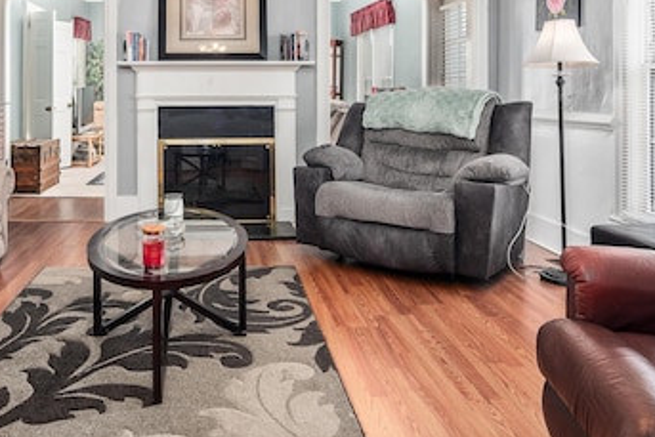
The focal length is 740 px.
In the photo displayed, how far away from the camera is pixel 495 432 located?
2452 mm

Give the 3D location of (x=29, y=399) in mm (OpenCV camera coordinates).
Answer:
(-1039, 635, 2489)

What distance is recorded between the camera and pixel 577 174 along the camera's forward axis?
5.15m

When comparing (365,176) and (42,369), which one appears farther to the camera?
(365,176)

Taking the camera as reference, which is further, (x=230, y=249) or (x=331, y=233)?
(x=331, y=233)

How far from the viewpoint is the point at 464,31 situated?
7.38 metres

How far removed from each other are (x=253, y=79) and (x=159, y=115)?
0.82 m

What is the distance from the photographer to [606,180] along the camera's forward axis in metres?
4.81

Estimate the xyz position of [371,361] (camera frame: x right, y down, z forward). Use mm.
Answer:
(169, 579, 3062)

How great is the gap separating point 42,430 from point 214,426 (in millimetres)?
544

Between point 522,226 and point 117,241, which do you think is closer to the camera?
point 117,241

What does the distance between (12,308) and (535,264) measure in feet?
10.5

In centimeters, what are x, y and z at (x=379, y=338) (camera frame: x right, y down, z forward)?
(22, 53, 336)

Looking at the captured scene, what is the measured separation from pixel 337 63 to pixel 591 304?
401 inches

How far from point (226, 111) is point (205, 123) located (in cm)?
20

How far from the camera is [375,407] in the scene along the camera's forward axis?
103 inches

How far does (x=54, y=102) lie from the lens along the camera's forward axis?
10.2 m

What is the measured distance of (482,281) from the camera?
4.44m

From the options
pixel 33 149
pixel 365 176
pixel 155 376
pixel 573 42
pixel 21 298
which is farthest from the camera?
pixel 33 149

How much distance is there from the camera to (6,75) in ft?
26.5

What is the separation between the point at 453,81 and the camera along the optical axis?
7.93 metres

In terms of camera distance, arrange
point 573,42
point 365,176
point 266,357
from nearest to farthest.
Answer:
point 266,357 < point 573,42 < point 365,176

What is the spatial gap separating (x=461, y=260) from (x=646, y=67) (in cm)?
151
